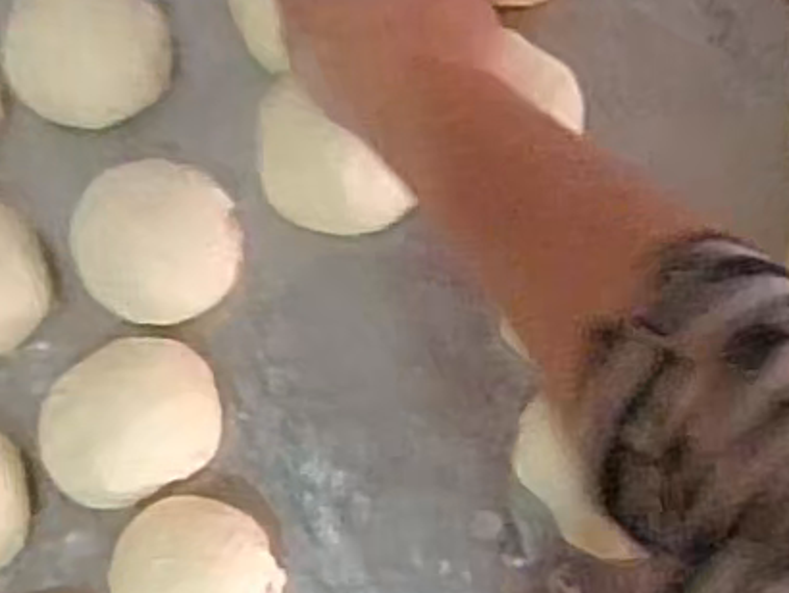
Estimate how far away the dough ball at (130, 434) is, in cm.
46.5
